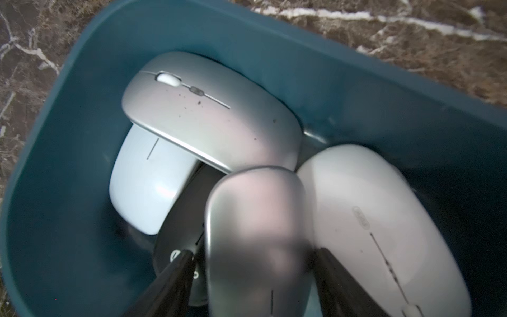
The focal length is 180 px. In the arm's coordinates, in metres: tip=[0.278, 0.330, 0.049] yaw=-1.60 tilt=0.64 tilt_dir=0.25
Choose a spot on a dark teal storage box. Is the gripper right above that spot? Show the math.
Dark teal storage box: pixel (50, 243)
Spot straight below the gripper: (252, 260)
Error right in the picture ≈ -0.116 m
Error up in the picture ≈ 0.006 m
Picture right, in the arm's axes = (cos(yaw), sin(yaw)) = (cos(-1.60), sin(-1.60)) = (-0.029, -1.000)
Picture up, in the arm's axes = (-sin(yaw), cos(yaw)) = (1.000, -0.029)
Move = error right · picture right + error up · picture up = -0.116 · (-0.029, -1.000) + 0.006 · (1.000, -0.029) = (0.009, 0.116) m
Target = tip + move = (0.278, 0.330) + (0.009, 0.116) = (0.287, 0.446) m
Length of the move = √(0.009² + 0.116²) = 0.116 m
Lined up (within 0.02 m)? 0.116 ≥ 0.02, so no
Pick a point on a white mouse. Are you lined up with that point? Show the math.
White mouse: pixel (154, 168)
Spot straight below the gripper: (252, 260)
Error right in the picture ≈ -0.070 m
Error up in the picture ≈ 0.047 m
Picture right, in the arm's axes = (cos(yaw), sin(yaw)) = (cos(-1.60), sin(-1.60)) = (-0.029, -1.000)
Picture up, in the arm's axes = (-sin(yaw), cos(yaw)) = (1.000, -0.029)
Move = error right · picture right + error up · picture up = -0.070 · (-0.029, -1.000) + 0.047 · (1.000, -0.029) = (0.049, 0.069) m
Target = tip + move = (0.278, 0.330) + (0.049, 0.069) = (0.327, 0.399) m
Length of the move = √(0.049² + 0.069²) = 0.085 m
Lined up (within 0.02 m)? 0.085 ≥ 0.02, so no
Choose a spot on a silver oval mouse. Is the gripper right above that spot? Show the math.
Silver oval mouse: pixel (189, 99)
Spot straight below the gripper: (252, 260)
Error right in the picture ≈ -0.033 m
Error up in the picture ≈ 0.081 m
Picture right, in the arm's axes = (cos(yaw), sin(yaw)) = (cos(-1.60), sin(-1.60)) = (-0.029, -1.000)
Picture up, in the arm's axes = (-sin(yaw), cos(yaw)) = (1.000, -0.029)
Move = error right · picture right + error up · picture up = -0.033 · (-0.029, -1.000) + 0.081 · (1.000, -0.029) = (0.082, 0.031) m
Target = tip + move = (0.278, 0.330) + (0.082, 0.031) = (0.360, 0.361) m
Length of the move = √(0.082² + 0.031²) = 0.088 m
Lined up (within 0.02 m)? 0.088 ≥ 0.02, so no
